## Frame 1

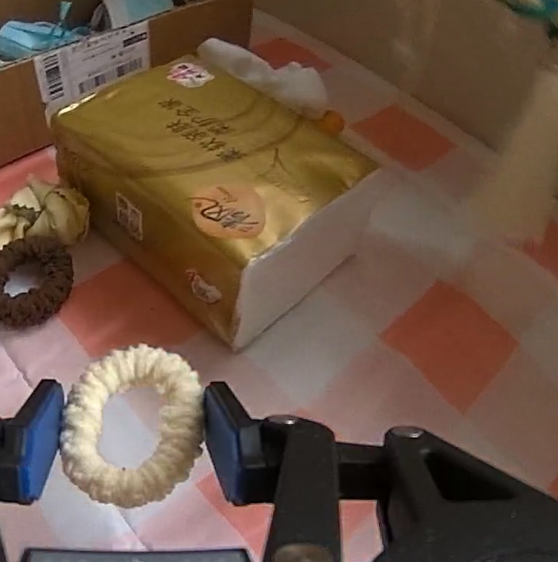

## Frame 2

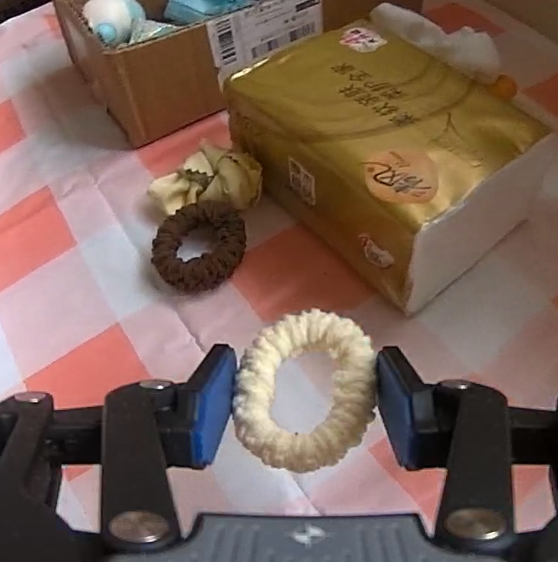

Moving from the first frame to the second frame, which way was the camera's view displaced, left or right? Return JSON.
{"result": "left"}
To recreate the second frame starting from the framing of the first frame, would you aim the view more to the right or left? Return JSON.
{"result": "left"}
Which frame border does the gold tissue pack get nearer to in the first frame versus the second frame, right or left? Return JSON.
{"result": "left"}
